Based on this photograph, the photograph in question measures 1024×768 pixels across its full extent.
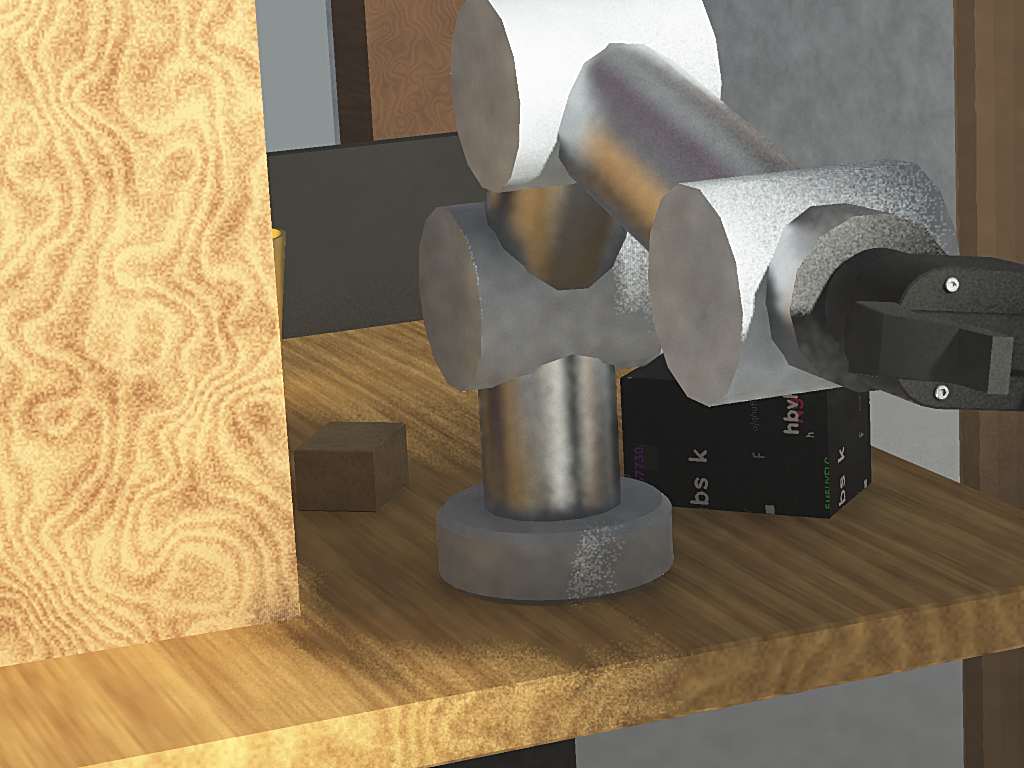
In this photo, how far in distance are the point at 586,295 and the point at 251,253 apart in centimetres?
15.4

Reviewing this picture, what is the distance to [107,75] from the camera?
45.43 inches

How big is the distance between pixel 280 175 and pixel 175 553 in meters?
0.645

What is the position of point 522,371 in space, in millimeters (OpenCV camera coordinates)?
(5, -6, 1226)

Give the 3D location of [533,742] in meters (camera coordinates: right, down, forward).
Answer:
(0.009, 0.154, 1.140)

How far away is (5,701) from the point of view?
3.757 feet

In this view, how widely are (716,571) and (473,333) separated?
0.567 feet

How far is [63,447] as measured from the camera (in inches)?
46.47

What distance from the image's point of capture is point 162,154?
116.9 cm

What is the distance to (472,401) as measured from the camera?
163.3 centimetres

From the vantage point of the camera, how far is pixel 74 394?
1.177 meters

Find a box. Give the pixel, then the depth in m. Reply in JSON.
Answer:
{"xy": [351, 466], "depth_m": 1.399}

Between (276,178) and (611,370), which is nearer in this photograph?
(611,370)

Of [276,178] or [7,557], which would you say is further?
[276,178]

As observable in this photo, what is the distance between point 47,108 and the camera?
45.18 inches

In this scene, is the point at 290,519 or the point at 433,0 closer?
the point at 290,519

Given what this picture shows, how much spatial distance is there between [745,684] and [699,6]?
0.300 metres

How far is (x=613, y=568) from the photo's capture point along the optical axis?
48.53 inches
